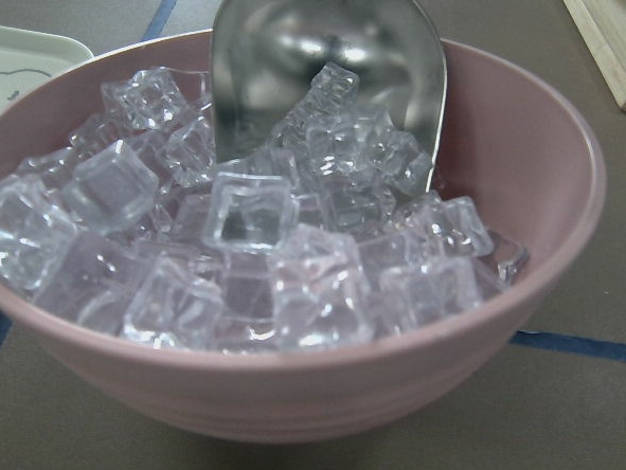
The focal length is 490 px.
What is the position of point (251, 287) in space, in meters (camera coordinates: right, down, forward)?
(-0.017, 0.015, 0.138)

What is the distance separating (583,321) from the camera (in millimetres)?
258

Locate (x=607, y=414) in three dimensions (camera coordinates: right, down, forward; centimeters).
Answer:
(14.0, 8.5, 23.1)

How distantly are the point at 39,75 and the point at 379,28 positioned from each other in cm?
22.3

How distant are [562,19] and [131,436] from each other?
47.8 centimetres

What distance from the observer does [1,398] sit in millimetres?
202

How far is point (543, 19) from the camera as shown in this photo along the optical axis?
17.28 inches

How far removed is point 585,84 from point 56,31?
15.65 inches

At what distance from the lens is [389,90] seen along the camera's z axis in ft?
0.693

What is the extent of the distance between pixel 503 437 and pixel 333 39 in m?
0.192

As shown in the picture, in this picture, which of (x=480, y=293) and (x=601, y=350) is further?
(x=601, y=350)

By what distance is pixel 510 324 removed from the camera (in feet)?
0.409

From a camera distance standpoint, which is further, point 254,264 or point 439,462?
point 439,462

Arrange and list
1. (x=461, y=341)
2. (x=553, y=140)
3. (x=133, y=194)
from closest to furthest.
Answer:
1. (x=461, y=341)
2. (x=133, y=194)
3. (x=553, y=140)

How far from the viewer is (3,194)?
0.445 feet

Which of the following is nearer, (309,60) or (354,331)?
(354,331)

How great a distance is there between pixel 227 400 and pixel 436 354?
0.050 m

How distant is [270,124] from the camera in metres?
0.198

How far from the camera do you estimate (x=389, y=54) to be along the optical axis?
8.34 inches

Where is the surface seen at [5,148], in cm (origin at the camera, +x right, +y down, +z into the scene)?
(-10.4, -2.9, 16.9)

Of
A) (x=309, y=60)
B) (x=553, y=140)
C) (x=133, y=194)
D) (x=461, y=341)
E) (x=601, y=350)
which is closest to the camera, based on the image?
(x=461, y=341)

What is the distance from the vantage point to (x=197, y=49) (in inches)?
8.49

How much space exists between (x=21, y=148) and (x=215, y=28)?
87mm
